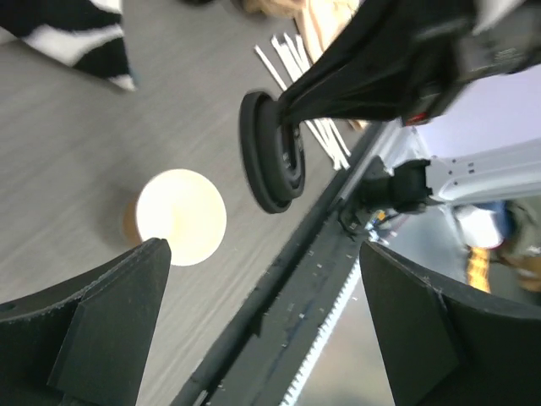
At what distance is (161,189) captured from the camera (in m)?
0.292

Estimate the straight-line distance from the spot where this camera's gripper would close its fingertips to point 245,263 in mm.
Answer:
312

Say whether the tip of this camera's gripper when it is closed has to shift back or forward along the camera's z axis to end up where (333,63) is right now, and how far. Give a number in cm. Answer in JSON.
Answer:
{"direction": "forward", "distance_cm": 5.2}

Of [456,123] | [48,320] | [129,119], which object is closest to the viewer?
[48,320]

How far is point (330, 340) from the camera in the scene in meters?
0.542

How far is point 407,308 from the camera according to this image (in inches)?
3.92

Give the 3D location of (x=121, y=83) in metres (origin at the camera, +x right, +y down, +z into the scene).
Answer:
(-0.162, -0.131, 0.355)

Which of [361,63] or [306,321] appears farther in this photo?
[306,321]

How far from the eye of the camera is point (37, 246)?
0.997 ft

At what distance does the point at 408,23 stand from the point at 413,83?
0.040m

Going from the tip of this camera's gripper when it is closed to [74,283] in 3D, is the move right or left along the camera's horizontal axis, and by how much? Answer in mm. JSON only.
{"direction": "left", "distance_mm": 51}

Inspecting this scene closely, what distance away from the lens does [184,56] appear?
1.412 ft

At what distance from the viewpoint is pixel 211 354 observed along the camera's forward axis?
0.418 metres

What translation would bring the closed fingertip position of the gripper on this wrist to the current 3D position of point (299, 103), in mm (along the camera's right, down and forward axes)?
(22, -86, 73)

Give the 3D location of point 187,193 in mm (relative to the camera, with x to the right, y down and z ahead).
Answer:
(-78, -11, 308)

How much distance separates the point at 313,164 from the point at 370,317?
30.8cm

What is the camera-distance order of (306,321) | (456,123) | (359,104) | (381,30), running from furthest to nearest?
(456,123) → (306,321) → (359,104) → (381,30)

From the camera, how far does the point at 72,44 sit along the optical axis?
1.050 feet

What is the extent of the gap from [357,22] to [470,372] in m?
0.175

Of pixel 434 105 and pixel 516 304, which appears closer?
pixel 516 304

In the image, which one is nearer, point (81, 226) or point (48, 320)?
point (48, 320)

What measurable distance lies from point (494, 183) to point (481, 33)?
0.357 metres

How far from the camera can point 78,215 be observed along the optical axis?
32.9 cm

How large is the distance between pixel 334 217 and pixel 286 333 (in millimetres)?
214

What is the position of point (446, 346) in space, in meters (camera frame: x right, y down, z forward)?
(0.041, 0.033, 0.078)

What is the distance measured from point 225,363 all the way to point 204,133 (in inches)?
11.86

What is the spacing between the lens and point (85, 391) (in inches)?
3.22
